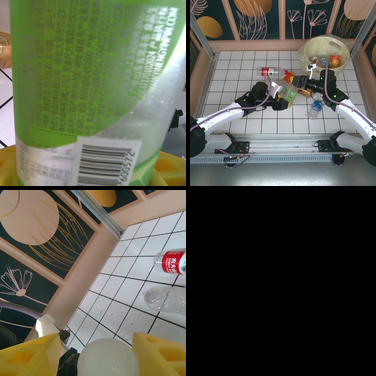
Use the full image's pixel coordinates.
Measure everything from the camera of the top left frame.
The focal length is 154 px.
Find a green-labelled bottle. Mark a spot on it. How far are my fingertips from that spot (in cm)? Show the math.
Where the fingertips would meet: at (74, 150), depth ≈ 9.4 cm
Green-labelled bottle: at (96, 85), depth ≈ 4.3 cm
Forward = object depth − fingertip depth = 4.3 − 9.4 = -5.1 cm
Right of the fingertips ≈ 0.5 cm
Down from the fingertips ≈ -3.7 cm
Total distance = √(forward² + right² + down²) = √((-5.1)² + 0.5² + (-3.7)²) = 6.3 cm
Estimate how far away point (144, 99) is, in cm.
4.4
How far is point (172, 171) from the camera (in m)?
0.060
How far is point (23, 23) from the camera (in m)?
0.044
